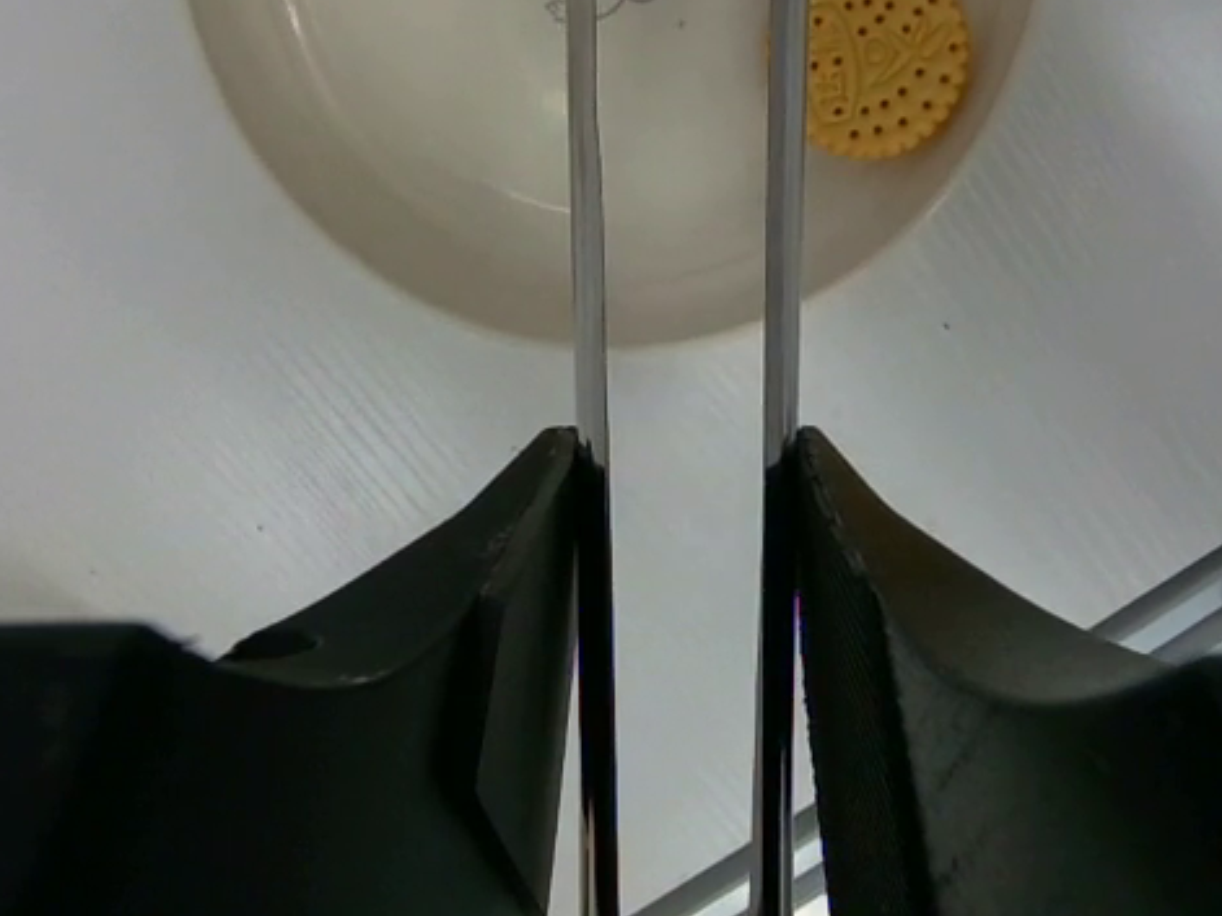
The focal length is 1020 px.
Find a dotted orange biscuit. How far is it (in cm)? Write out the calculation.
Pixel: (888, 50)
Edges: (811, 53), (969, 56)
Span in the image = √((969 - 811)² + (56 - 53)²) = 158 px
Actual span ≈ 3.6 cm
Depth = focal length · actual span / span in the image = 1020 · 3.6 / 158 = 23.2 cm
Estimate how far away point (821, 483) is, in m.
0.121
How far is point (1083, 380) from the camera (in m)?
0.279
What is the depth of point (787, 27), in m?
0.239
